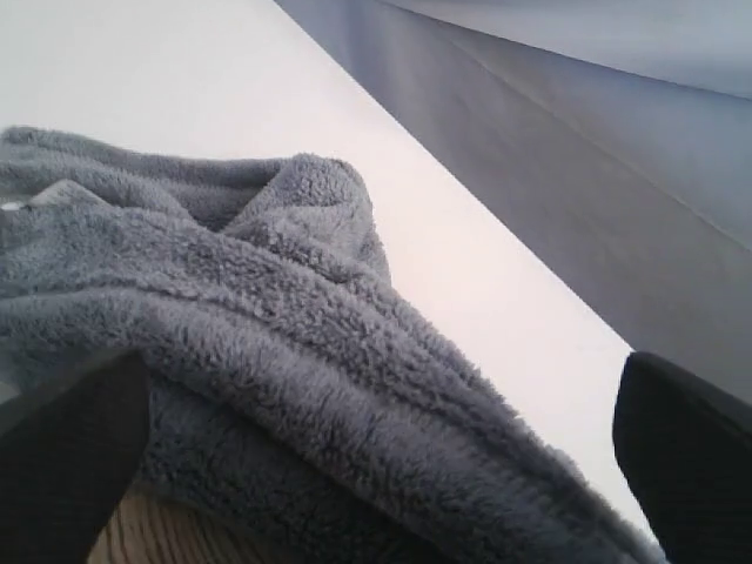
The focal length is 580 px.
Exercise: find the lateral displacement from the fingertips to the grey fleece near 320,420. 14 mm to the left
